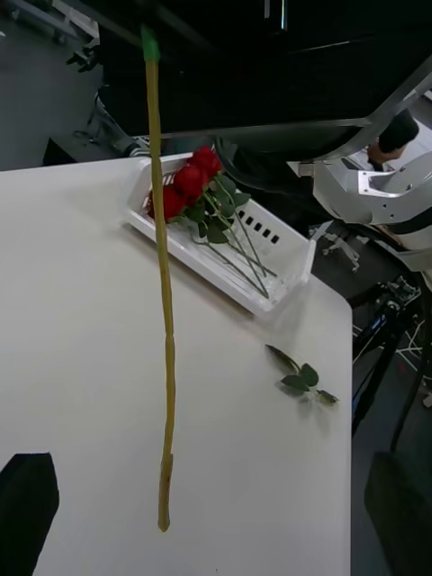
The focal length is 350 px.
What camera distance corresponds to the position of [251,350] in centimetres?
58.5

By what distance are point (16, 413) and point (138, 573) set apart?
0.17 m

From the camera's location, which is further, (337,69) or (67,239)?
(67,239)

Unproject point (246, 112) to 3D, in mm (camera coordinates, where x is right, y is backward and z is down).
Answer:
(10, -114, -57)

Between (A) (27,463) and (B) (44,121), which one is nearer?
(A) (27,463)

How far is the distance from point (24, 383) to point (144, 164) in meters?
0.43

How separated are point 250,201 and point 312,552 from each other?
666mm

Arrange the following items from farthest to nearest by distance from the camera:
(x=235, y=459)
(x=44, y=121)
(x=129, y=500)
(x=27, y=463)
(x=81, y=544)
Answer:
(x=44, y=121) > (x=235, y=459) > (x=129, y=500) > (x=81, y=544) > (x=27, y=463)

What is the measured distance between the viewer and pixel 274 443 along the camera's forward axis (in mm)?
461

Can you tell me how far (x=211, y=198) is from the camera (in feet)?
2.46

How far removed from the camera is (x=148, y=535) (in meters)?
0.31

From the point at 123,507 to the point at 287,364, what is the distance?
36.6 centimetres

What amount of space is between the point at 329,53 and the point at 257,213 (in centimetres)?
74.6

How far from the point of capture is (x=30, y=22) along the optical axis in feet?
15.16

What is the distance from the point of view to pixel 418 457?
75.81 inches

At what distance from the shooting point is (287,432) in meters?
0.49

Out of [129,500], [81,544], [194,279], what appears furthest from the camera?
[194,279]

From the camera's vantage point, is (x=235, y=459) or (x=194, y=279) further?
(x=194, y=279)

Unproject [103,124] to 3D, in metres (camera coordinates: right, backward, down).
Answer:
(-0.656, -2.092, -0.978)

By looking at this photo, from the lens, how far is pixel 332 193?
259 mm

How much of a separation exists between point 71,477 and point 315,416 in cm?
36.9

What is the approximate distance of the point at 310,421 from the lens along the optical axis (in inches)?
20.86

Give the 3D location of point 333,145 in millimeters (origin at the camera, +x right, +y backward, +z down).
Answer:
(55, -161, -66)
